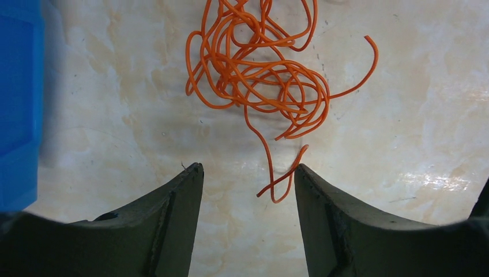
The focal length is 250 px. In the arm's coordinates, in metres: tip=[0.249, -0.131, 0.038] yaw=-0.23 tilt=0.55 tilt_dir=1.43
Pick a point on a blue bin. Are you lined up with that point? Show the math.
Blue bin: pixel (21, 19)
Going straight down, the gripper lands at: (250, 152)
Error right in the picture ≈ -0.108 m
Error up in the picture ≈ 0.081 m
Picture right, in the arm's axes = (cos(yaw), sin(yaw)) = (cos(-0.23), sin(-0.23)) = (0.974, -0.228)
Picture up, in the arm's axes = (-sin(yaw), cos(yaw)) = (0.228, 0.974)
Move = error right · picture right + error up · picture up = -0.108 · (0.974, -0.228) + 0.081 · (0.228, 0.974) = (-0.087, 0.104) m
Goal = tip + move = (0.249, -0.131) + (-0.087, 0.104) = (0.162, -0.027) m
Length of the move = √((-0.087)² + 0.104²) = 0.136 m
Lined up (within 0.02 m)? 0.136 ≥ 0.02, so no
